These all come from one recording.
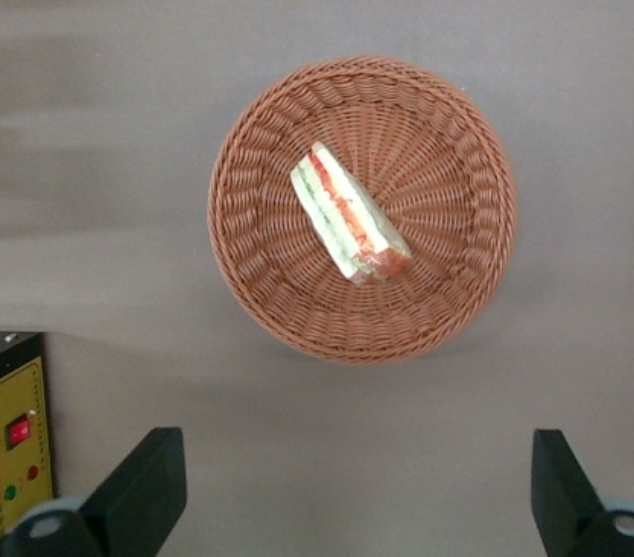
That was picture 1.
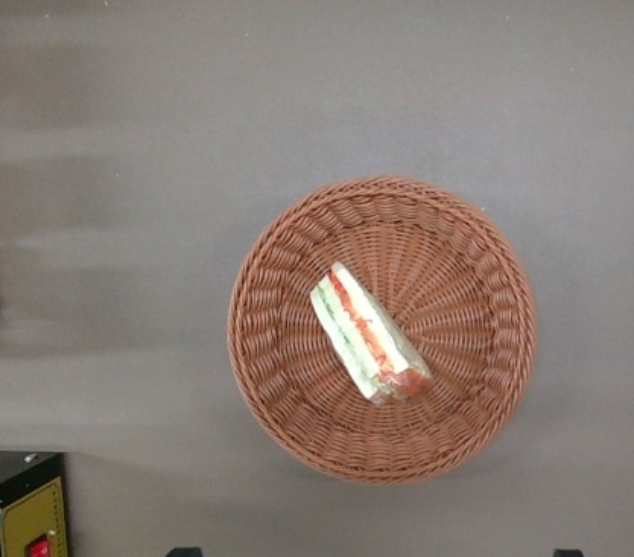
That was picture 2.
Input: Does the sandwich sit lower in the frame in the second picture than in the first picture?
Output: yes
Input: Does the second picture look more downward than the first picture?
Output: no
